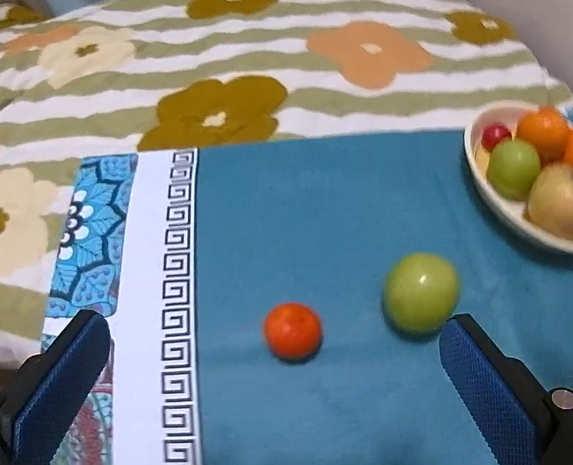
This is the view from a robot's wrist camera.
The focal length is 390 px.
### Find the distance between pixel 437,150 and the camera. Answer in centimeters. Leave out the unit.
38.4

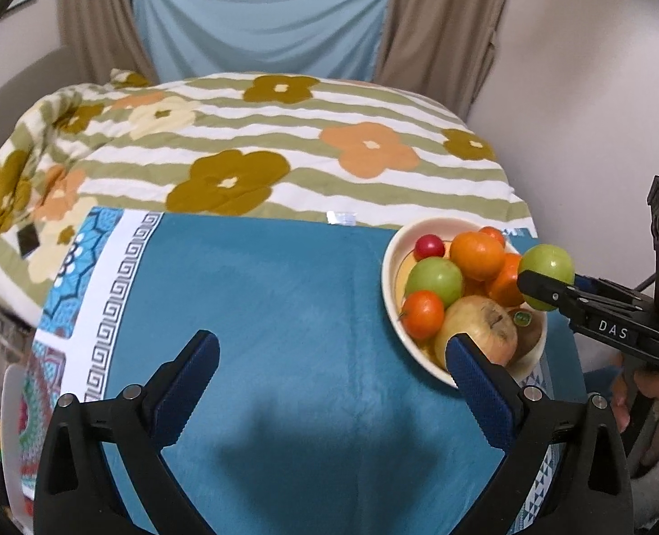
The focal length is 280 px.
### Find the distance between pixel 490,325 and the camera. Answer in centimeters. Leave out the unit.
18.4

